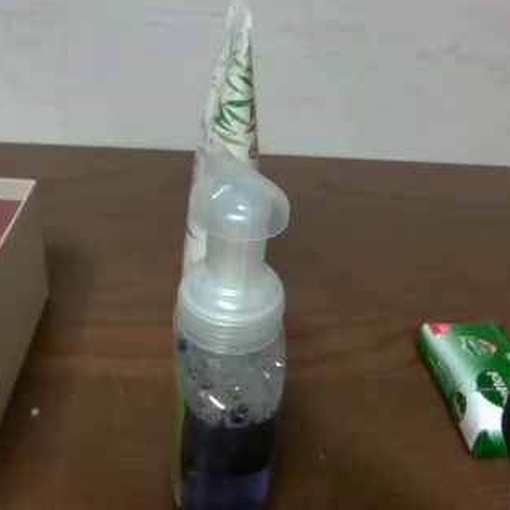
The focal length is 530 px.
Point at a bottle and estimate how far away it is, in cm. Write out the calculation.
Location: (228, 318)
Edge pixels: (174, 327), (281, 330)
Apparent span = √((281 - 174)² + (330 - 327)²) = 107 px
Actual span ≈ 4.0 cm
Depth = focal length · actual span / apparent span = 530 · 4.0 / 107 = 19.8 cm
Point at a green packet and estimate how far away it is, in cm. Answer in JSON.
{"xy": [472, 357], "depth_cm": 31.7}
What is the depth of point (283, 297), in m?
0.195
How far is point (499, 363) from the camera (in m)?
0.313
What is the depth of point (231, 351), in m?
0.186
